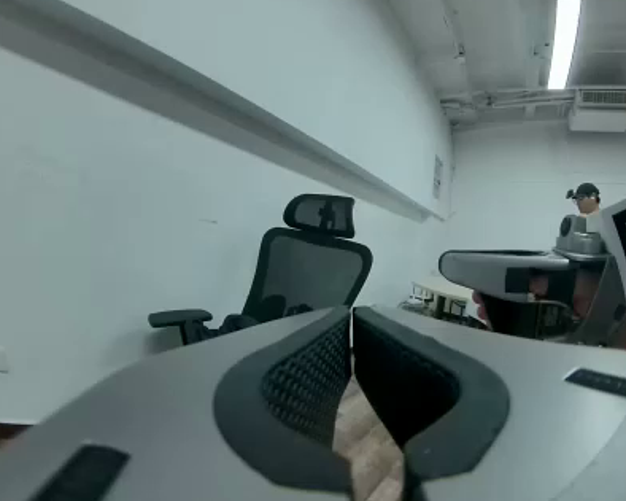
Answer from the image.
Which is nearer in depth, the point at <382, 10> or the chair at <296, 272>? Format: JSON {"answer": "chair at <296, 272>"}
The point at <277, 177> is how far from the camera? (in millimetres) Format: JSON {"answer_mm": 1152}
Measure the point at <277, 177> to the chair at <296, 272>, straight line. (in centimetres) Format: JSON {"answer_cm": 49.1}
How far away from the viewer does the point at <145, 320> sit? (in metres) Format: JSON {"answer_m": 0.846}
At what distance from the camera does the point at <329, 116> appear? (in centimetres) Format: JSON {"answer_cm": 110.7}
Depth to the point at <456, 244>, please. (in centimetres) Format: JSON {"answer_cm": 327.6}
